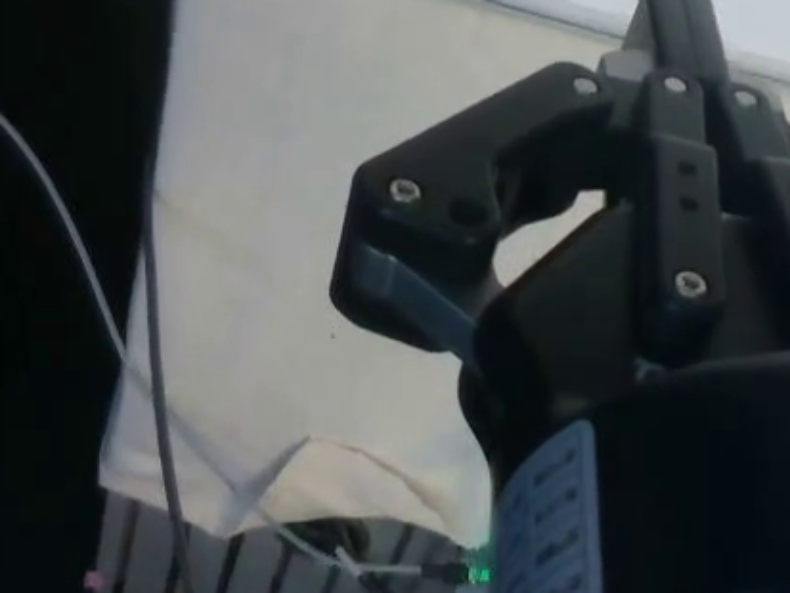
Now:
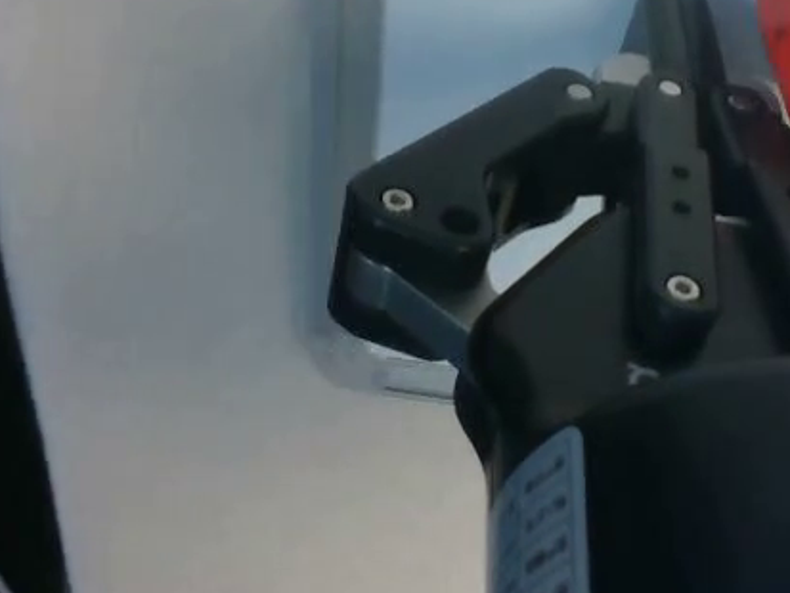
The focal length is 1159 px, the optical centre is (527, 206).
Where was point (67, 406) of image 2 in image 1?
out of view
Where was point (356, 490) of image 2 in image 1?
[396, 94]
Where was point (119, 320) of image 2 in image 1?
out of view
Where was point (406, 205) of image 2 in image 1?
moved
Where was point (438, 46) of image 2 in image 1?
out of view
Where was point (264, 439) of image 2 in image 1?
[341, 40]
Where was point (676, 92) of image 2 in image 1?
moved
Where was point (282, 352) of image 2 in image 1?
out of view
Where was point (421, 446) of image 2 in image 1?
[451, 57]
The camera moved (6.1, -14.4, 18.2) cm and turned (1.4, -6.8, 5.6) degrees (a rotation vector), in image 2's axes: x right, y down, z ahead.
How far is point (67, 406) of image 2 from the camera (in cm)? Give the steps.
Match in image 1: out of view, so can't triangulate
Depth by eye ~ 40.5 cm
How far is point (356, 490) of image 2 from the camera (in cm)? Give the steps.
Match in image 1: (396, 94)
Lens distortion: small
With the camera's turn undone = (396, 94) rotated by (-1.4, 6.8, -5.6) degrees = (525, 130)
Shift in y = 130 - 490 = -360 px
Pixels from centre = 130 - 206 = -76 px
Depth = (focal length * move down - pixels from centre * move ahead) / shift = (1159 * (-14.4) - (-76) * 18.2) / (-360) = (-16689.6 - (-1383.2)) / (-360) = -15306.4 / (-360) = 42.5 cm
